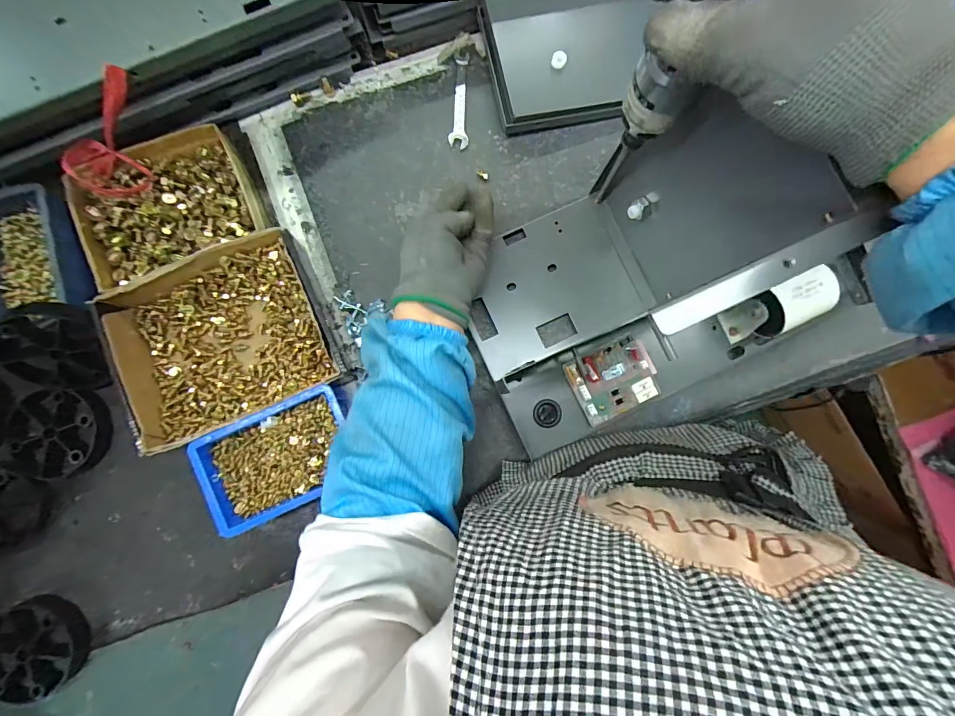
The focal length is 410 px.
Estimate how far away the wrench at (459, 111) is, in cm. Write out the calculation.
Edges: (458, 54), (458, 149)
Physical size across the view ≈ 11.2 cm
Size in the image = 149 - 54 = 95 px
Depth = focal length * physical size / size in the image = 410 * 11.2 / 95 = 48.3 cm
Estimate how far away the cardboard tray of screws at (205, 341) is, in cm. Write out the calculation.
Edges: (115, 376), (319, 289)
Physical size across the view ≈ 22.7 cm
Size in the image = sqrt((319 - 115)^2 + (376 - 289)^2) = 222 px
Depth = focal length * physical size / size in the image = 410 * 22.7 / 222 = 41.9 cm
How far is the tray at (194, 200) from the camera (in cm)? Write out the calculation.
Edges: (78, 236), (246, 169)
Physical size across the view ≈ 19.5 cm
Size in the image = sqrt((246 - 78)^2 + (236 - 169)^2) = 181 px
Depth = focal length * physical size / size in the image = 410 * 19.5 / 181 = 44.2 cm
